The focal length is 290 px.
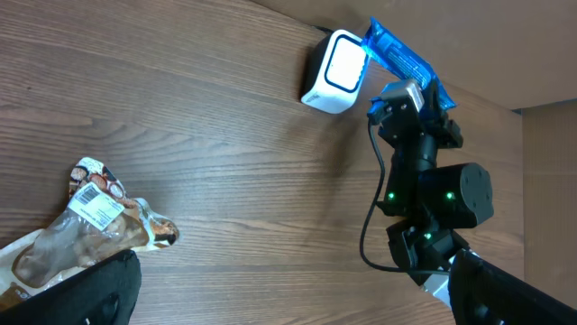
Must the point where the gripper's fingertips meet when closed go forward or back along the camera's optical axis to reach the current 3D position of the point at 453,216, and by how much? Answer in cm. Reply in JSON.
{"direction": "forward", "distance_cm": 24.3}

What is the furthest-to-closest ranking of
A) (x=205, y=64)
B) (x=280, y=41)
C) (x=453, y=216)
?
(x=280, y=41), (x=205, y=64), (x=453, y=216)

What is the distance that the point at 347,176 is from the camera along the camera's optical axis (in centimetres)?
58.5

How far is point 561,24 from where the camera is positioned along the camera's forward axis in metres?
0.510

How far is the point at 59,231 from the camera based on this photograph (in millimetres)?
324

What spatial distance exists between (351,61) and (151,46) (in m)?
0.319

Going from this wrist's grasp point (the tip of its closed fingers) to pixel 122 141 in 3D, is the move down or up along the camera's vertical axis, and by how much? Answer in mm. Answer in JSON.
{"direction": "up", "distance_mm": 64}

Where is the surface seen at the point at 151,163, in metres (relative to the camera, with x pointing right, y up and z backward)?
(-0.199, -0.001, -0.417)

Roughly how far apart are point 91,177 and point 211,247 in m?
0.193

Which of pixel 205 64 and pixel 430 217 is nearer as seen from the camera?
pixel 430 217

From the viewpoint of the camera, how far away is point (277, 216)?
1.661 feet

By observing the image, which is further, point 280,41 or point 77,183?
point 280,41

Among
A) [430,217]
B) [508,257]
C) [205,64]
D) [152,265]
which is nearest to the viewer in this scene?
[430,217]

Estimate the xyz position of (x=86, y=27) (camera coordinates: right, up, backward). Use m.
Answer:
(-0.275, 0.183, -0.390)

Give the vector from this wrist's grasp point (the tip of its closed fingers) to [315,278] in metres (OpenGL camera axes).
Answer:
(0.048, -0.177, -0.440)

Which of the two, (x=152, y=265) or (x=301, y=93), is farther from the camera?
(x=301, y=93)

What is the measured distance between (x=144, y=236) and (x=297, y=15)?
45.4cm

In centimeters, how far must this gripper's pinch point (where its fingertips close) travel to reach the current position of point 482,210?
32.0

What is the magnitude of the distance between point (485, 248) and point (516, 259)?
0.169 metres

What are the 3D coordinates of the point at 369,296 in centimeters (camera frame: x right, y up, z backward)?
(16.0, -27.0, -59.3)

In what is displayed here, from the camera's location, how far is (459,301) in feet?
0.259

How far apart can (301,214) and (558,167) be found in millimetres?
830

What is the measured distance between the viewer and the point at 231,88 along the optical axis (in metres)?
0.482

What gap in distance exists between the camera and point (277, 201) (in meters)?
0.508

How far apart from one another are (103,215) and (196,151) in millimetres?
158

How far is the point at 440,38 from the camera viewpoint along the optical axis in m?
0.579

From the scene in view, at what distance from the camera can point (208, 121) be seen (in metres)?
0.460
